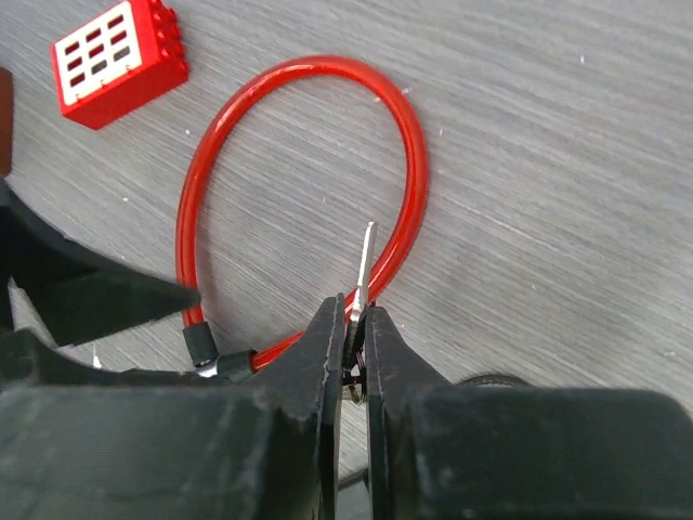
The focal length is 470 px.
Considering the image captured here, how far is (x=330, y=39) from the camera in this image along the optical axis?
32.3cm

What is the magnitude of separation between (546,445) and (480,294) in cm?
24.3

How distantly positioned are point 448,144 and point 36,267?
0.224m

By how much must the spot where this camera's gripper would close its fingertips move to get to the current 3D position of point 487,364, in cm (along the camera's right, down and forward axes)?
(7.7, 4.1, 11.1)

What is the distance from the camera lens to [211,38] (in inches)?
14.24

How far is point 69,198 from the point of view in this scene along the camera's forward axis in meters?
0.394

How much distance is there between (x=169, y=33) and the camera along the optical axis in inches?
13.93

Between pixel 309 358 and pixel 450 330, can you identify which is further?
pixel 450 330

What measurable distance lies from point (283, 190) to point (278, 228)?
26 mm

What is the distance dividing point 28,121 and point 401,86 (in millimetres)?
340

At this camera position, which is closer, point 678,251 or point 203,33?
point 678,251

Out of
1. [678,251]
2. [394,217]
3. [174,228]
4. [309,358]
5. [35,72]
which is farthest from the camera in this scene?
[35,72]

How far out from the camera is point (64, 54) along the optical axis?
36.8 centimetres

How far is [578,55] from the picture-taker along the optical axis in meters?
0.263

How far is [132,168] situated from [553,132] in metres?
0.307

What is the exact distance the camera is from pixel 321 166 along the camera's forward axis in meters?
0.314

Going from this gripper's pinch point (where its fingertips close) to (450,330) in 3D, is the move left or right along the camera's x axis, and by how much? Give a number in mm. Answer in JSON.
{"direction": "right", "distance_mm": 58}

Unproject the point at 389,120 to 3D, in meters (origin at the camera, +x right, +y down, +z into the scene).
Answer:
(0.028, -0.089, 0.300)

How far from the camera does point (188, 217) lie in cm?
33.3

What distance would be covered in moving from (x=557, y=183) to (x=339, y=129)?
0.141m

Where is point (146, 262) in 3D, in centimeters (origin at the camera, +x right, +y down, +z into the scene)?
(-14.9, 0.2, 35.6)

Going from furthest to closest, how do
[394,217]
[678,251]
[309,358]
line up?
[394,217] > [678,251] > [309,358]

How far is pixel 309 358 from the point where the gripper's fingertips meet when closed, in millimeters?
52

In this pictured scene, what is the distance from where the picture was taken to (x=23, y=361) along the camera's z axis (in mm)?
147

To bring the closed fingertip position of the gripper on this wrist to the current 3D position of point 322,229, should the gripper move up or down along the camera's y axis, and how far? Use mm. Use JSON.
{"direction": "up", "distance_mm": 37}

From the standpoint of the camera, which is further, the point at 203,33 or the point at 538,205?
the point at 203,33

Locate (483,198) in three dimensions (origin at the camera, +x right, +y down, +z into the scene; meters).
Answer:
(0.081, -0.036, 0.272)
